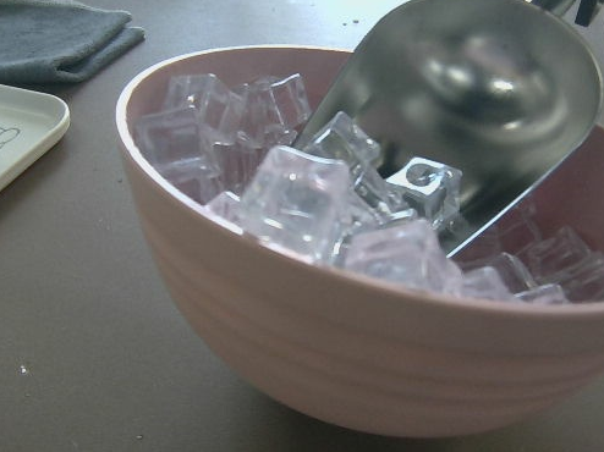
Which is nearer to us in this shot, point (349, 216) or point (564, 282)?
Point (349, 216)
How far off is point (350, 66) from whoever took this picture? Answer in meters.
~0.243 meters
Let me check the distance from point (297, 133) to point (350, 66). Answer in meters.
~0.036 meters
